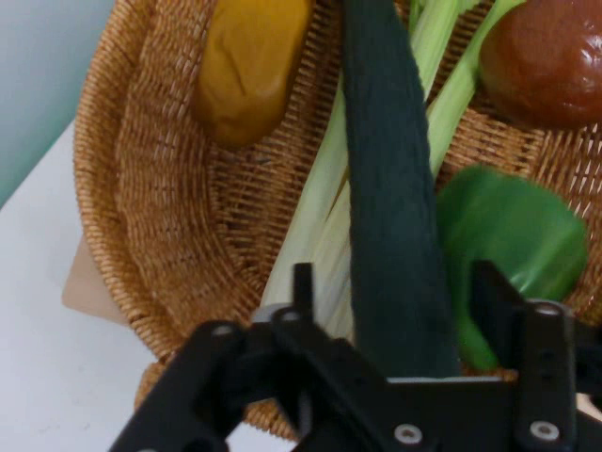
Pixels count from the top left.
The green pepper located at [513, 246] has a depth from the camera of 25 centimeters.
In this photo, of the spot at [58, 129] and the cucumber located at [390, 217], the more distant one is the spot at [58, 129].
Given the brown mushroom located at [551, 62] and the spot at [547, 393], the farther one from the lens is the brown mushroom located at [551, 62].
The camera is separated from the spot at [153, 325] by 28 centimeters.
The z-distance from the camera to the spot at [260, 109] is 29 centimeters.
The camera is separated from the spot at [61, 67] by 37 centimeters.
